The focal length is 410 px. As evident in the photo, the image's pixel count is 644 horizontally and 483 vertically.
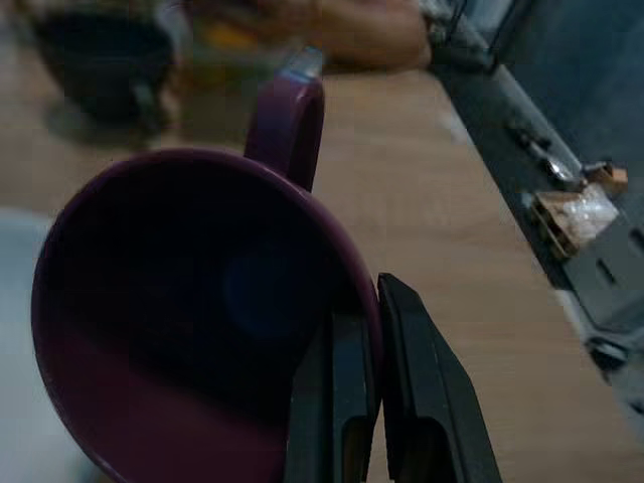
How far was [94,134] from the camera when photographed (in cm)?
31.9

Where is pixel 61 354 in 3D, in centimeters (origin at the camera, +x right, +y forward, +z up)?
(-6.1, 9.6, -2.9)

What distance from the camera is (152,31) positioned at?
329 millimetres

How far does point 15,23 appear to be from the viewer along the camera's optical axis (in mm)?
397

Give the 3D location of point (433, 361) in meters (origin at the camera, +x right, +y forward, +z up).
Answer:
(0.020, 0.073, -0.023)

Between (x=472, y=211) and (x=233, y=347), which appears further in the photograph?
(x=472, y=211)

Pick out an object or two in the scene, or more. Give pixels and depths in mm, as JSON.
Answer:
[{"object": "purple mug", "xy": [200, 312], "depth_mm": 137}]

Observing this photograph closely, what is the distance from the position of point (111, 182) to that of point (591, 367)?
0.313 m

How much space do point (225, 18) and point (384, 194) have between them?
0.632 feet

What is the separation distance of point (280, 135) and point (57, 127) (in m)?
0.299

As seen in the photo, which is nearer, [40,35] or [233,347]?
[233,347]

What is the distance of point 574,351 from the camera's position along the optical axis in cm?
28.1

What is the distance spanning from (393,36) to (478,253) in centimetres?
32.1

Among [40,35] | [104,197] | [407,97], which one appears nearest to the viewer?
[104,197]

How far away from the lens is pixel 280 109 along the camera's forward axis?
0.097 m

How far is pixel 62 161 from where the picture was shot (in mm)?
293

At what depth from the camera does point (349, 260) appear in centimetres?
7.9

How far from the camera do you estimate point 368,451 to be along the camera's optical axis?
0.231 feet
